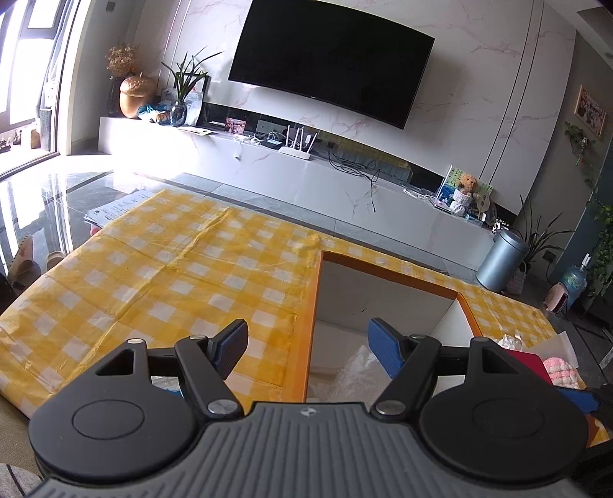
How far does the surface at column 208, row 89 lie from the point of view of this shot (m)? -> ~1.748 m
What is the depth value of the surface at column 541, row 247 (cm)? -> ~177.1 cm
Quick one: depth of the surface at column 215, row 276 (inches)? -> ~16.9 in
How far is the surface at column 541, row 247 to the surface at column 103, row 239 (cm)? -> ~265.9 cm
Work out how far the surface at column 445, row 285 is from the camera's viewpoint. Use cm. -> ~62.0 cm
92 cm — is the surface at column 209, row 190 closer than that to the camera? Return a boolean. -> false
